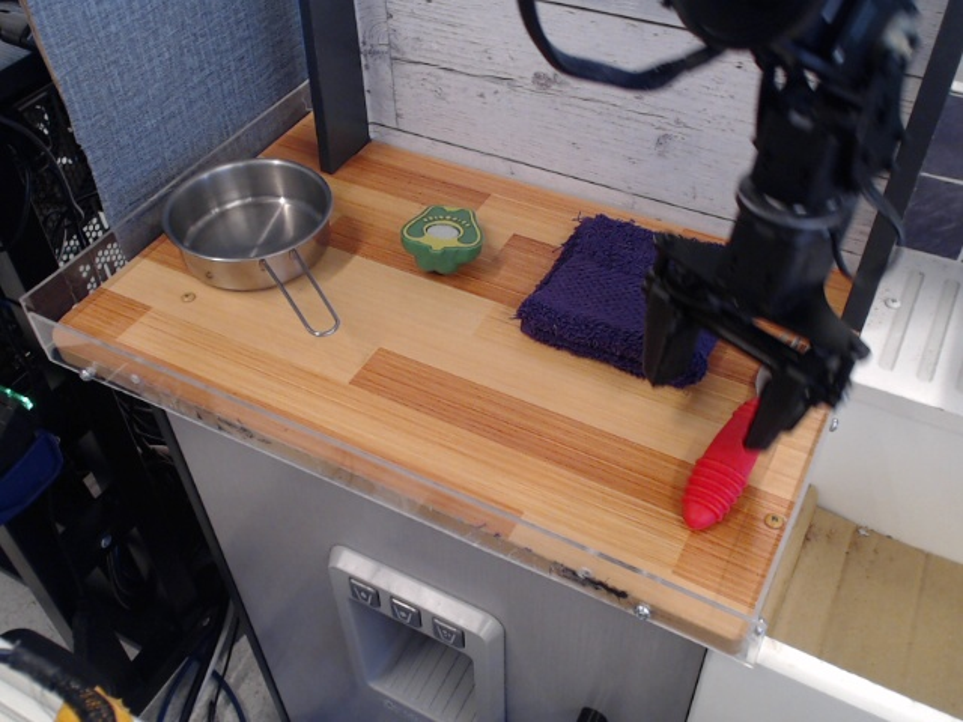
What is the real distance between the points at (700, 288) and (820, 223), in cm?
7.8
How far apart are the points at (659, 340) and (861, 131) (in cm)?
13.2
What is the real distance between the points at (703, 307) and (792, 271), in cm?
4.9
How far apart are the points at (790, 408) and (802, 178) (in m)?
0.095
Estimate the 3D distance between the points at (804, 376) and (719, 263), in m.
0.057
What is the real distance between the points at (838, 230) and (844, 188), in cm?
3.9
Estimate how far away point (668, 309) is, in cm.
40.2
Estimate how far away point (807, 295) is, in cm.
38.1
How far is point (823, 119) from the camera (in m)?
0.326
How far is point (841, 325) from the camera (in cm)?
36.7
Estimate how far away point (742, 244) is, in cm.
36.4
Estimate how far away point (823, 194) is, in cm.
33.9
